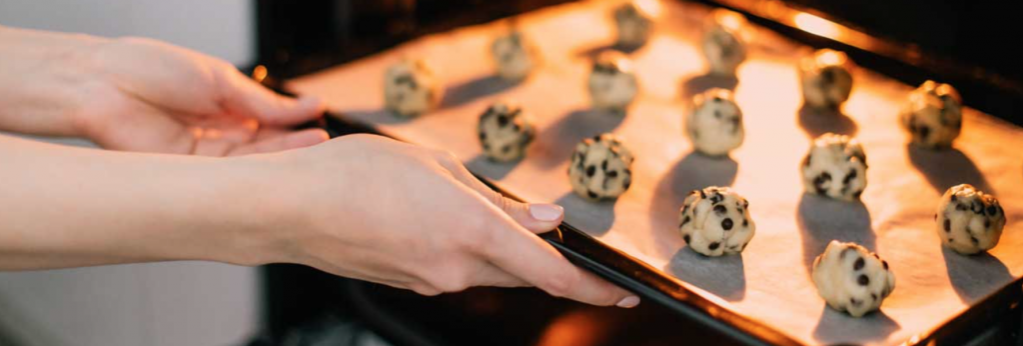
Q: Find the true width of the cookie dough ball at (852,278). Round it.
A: 4 cm, roughly.
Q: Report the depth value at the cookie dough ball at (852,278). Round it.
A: Approximately 66 cm.
